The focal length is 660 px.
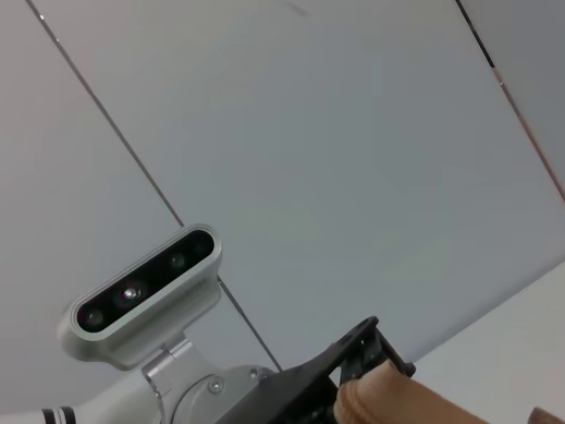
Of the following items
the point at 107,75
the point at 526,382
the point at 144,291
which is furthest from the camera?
the point at 107,75

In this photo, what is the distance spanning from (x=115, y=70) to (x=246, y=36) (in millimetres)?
147

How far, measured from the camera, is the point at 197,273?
305 mm

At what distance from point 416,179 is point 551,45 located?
0.208 metres

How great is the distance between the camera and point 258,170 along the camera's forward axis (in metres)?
0.758

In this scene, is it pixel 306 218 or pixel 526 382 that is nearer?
pixel 526 382

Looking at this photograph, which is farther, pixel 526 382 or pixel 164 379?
pixel 526 382

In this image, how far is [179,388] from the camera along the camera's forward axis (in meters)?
0.325

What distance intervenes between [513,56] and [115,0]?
444mm

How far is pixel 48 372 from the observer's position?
0.744 m

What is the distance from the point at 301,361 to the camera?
78.7 cm

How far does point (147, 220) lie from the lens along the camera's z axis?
74.4 cm

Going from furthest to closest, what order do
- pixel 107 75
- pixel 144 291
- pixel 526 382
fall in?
pixel 107 75 → pixel 526 382 → pixel 144 291

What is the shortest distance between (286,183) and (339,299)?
15.3 centimetres

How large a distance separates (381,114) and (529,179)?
0.204 metres

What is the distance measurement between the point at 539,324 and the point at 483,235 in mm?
140

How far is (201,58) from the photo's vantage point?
0.737m

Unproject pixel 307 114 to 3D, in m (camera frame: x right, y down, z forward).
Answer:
(0.029, -0.112, 0.761)

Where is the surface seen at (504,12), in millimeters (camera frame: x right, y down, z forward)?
(243, -218, 720)

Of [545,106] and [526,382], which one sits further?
[545,106]

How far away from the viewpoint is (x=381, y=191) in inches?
30.78

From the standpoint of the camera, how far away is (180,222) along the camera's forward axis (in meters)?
0.751

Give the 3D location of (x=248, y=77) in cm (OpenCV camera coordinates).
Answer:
(-3.8, -15.1, 74.7)
